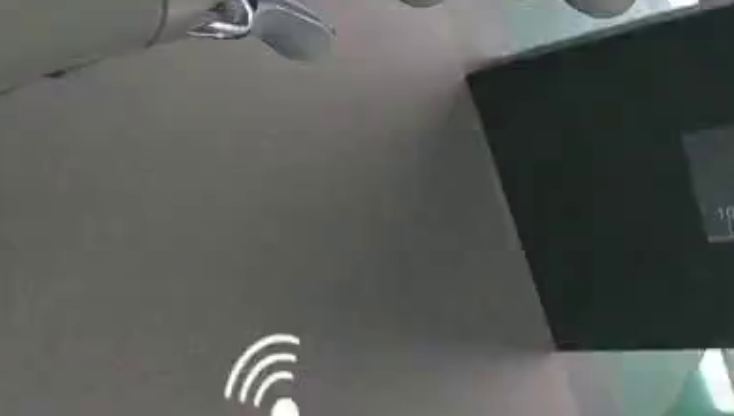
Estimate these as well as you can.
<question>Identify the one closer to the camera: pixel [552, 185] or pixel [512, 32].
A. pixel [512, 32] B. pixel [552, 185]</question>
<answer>B.</answer>
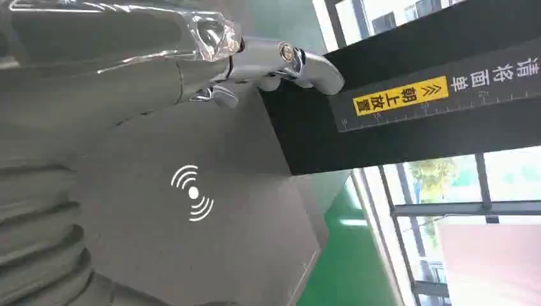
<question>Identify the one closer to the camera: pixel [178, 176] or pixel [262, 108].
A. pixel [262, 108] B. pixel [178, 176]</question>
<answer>B.</answer>
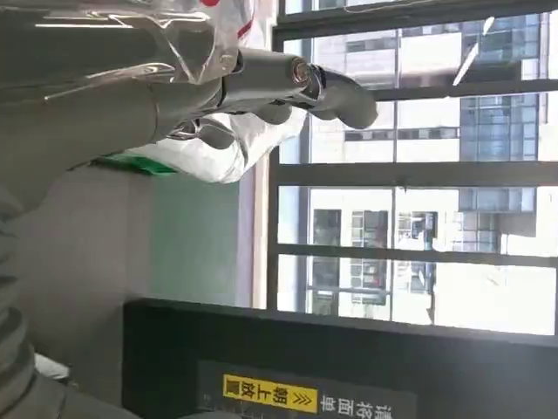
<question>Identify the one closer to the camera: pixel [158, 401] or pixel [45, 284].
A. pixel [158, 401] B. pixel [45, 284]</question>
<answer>B.</answer>
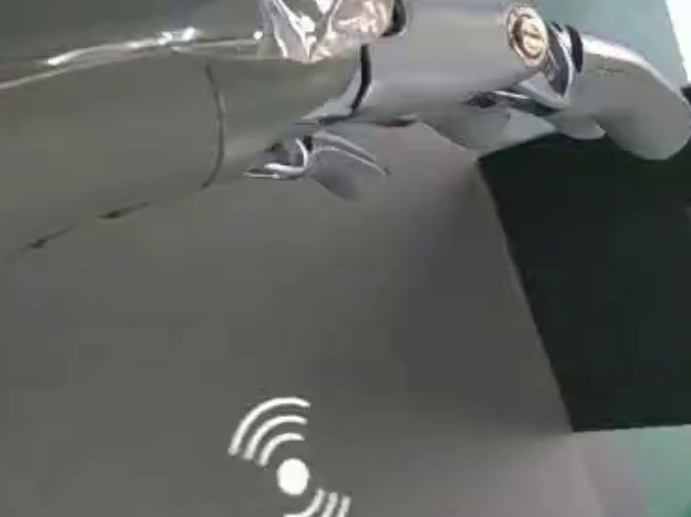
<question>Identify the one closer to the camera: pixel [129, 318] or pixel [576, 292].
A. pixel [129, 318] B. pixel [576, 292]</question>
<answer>A.</answer>
